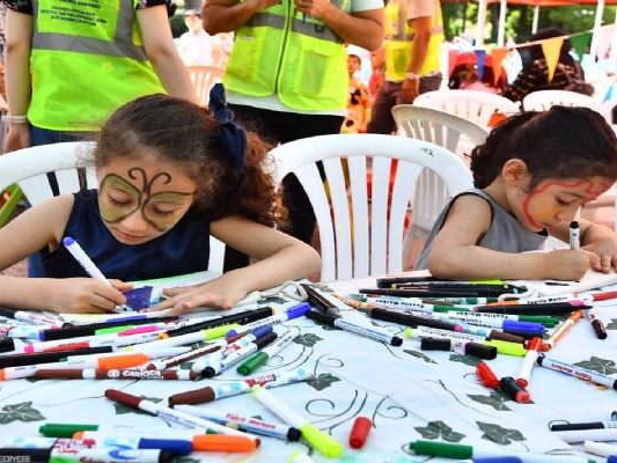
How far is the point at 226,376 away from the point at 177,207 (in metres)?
0.54

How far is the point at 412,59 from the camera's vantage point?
4313 millimetres

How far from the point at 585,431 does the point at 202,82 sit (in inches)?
206

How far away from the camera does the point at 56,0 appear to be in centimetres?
198

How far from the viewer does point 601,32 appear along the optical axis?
7.71 meters

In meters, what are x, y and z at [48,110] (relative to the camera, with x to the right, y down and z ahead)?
(-0.70, -0.33, 2.07)

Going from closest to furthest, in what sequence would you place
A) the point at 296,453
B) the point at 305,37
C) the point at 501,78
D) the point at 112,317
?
the point at 296,453 → the point at 112,317 → the point at 305,37 → the point at 501,78

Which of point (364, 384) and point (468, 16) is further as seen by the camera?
point (468, 16)

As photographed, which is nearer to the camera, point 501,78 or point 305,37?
point 305,37

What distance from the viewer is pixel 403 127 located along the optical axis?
3128 mm

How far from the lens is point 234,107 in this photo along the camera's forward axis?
2.58 m

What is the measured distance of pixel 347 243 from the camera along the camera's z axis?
206 cm

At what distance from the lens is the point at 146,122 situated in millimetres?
1386

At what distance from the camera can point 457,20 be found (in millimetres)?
14819

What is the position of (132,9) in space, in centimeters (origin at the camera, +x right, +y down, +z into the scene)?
(-46, -59, 203)

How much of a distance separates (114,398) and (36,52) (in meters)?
1.47

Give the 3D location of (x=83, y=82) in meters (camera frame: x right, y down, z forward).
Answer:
(-0.60, -0.40, 2.05)

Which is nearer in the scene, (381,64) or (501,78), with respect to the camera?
(381,64)

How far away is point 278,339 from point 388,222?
1151 millimetres

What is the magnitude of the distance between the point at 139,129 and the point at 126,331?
0.48 m

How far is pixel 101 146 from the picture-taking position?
142cm

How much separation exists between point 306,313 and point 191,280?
282 millimetres

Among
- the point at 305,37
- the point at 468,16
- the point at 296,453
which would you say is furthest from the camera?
the point at 468,16
